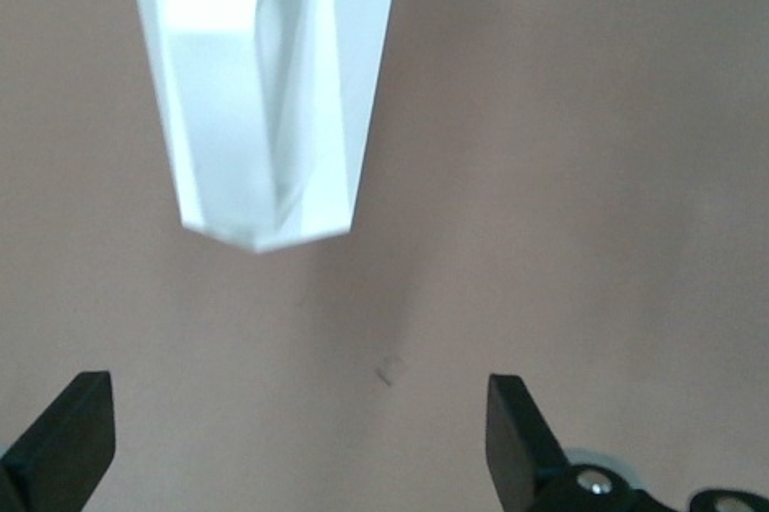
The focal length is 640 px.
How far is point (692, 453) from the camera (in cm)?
56.5
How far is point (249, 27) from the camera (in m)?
0.22
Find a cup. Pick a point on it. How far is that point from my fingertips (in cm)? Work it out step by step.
Where the fingertips would meet: pixel (299, 413), depth: about 16.4 cm
Cup: pixel (260, 58), depth: about 22.8 cm
Ahead = object depth - fingertip depth = 22.8 - 16.4 = 6.4 cm
Right of the fingertips: about -1.8 cm
Down from the fingertips: about -10.3 cm
Straight-line distance = sqrt(ahead^2 + right^2 + down^2) = sqrt(6.4^2 + (-1.8)^2 + (-10.3)^2) = 12.3 cm
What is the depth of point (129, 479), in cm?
56.5
